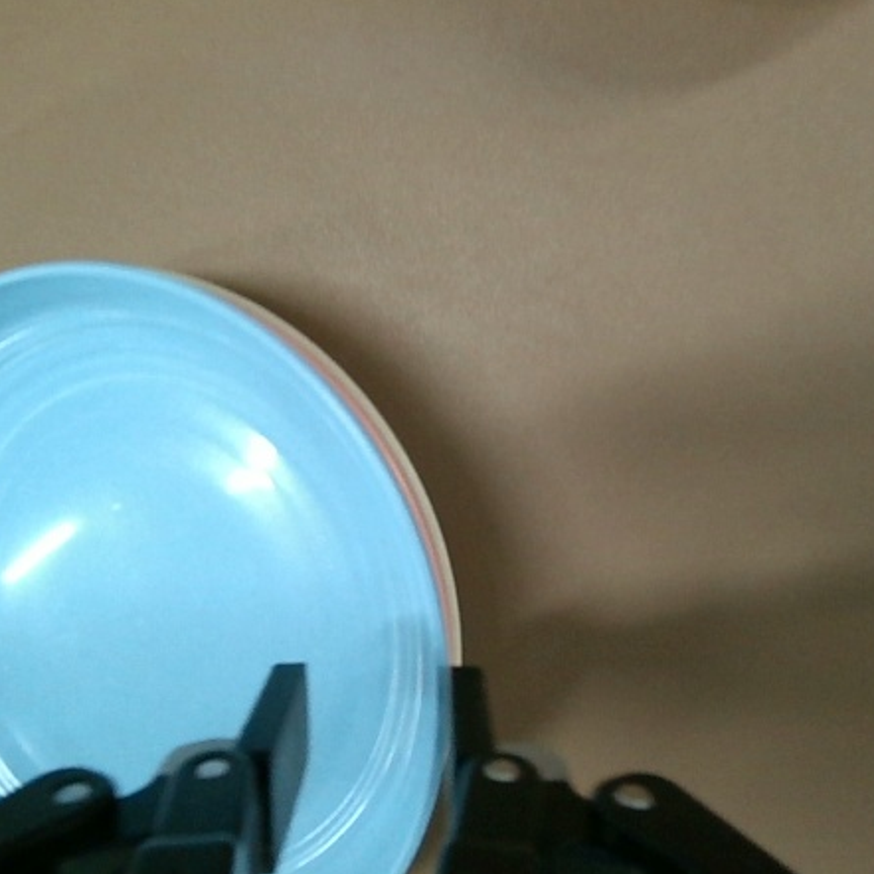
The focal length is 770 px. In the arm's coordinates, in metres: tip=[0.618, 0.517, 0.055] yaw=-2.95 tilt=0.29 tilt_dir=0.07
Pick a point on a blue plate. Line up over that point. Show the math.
Blue plate: pixel (111, 499)
Going straight down, the gripper lands at: (425, 654)
Offset right in the picture ≈ -0.100 m
Offset up in the picture ≈ 0.036 m
Picture right, in the arm's axes = (cos(yaw), sin(yaw)) = (cos(-2.95), sin(-2.95)) = (-0.982, -0.190)
Picture up, in the arm's axes = (-sin(yaw), cos(yaw)) = (0.190, -0.982)
Move = offset right * picture right + offset up * picture up = -0.100 * (-0.982, -0.190) + 0.036 * (0.190, -0.982) = (0.105, -0.016) m
Target = tip + move = (0.618, 0.517) + (0.105, -0.016) = (0.723, 0.501) m
Length of the move = sqrt(0.105^2 + (-0.016)^2) = 0.106 m
Lined up before the move (within 0.02 m)? 0.106 >= 0.02, so no
